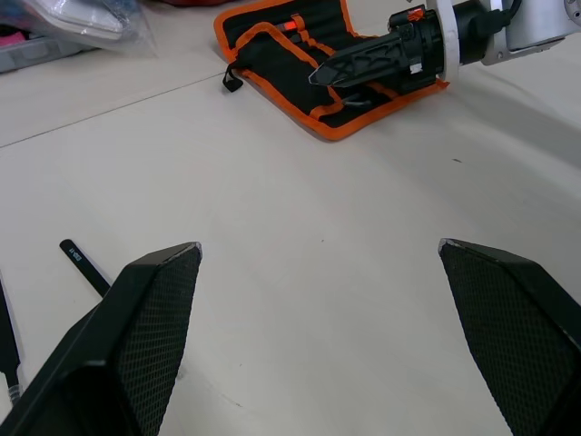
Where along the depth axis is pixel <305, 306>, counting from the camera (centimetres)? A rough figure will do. Approx. 21 centimetres.
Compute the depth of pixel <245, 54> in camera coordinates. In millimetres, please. Approx. 374 millimetres.
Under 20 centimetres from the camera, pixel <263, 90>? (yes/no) No.
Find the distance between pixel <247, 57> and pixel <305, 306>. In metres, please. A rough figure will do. Approx. 0.28 metres.
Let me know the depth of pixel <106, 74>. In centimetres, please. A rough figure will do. Approx. 36 centimetres.
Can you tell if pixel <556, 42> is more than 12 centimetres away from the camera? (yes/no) Yes.
